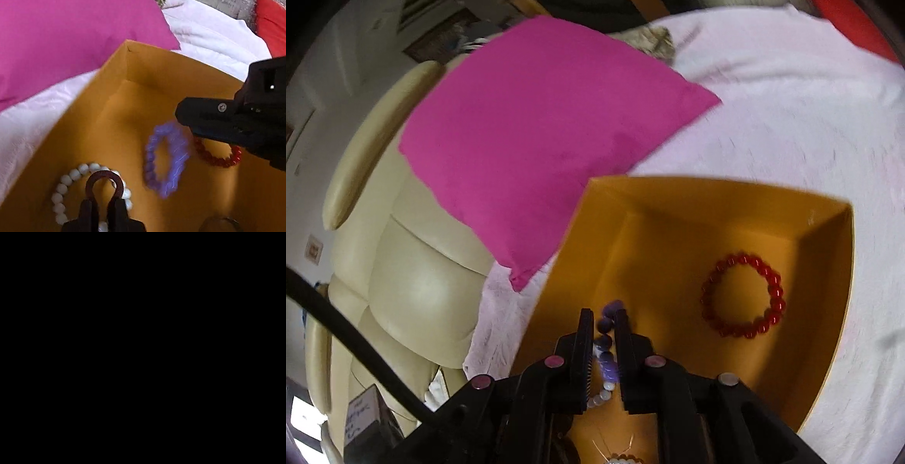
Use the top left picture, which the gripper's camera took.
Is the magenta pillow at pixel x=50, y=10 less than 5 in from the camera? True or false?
false
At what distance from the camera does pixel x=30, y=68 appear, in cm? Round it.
20
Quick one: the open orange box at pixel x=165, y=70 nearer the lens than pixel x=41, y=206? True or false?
false
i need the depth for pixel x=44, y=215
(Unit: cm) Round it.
13
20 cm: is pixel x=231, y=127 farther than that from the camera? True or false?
false
